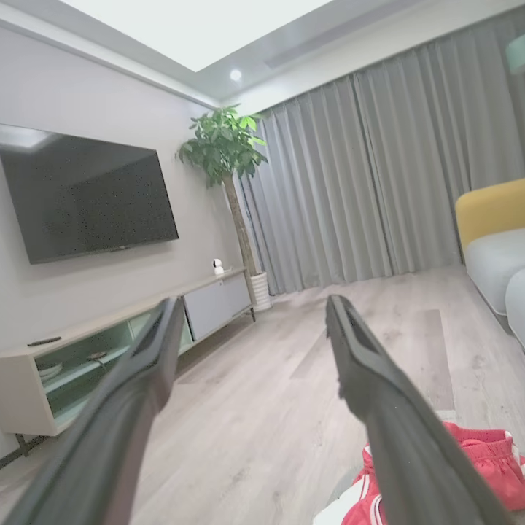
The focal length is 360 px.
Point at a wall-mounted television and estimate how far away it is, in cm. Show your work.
Pixel: (85, 194)
Edge pixels: (76, 136), (97, 253)
Size in pixels = sqrt((97 - 76)**2 + (253 - 136)**2) = 119 px
True size ~ 72.5 cm
Distance from the camera = focal length * true size / size in pixels = 360 * 72.5 / 119 = 219.3 cm
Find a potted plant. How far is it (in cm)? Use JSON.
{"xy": [224, 146], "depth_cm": 318.3}
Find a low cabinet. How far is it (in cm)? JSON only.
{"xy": [27, 378], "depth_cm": 147.2}
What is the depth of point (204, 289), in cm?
255.5
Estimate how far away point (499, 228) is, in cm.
248.7
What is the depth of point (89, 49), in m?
2.397
